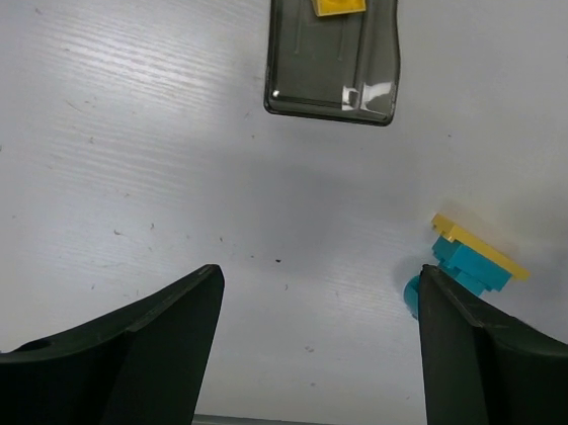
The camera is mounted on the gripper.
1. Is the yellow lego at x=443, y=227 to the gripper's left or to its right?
Pretty sure it's right.
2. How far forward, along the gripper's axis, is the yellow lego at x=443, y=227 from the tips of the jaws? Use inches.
I'd say 5.3 in.
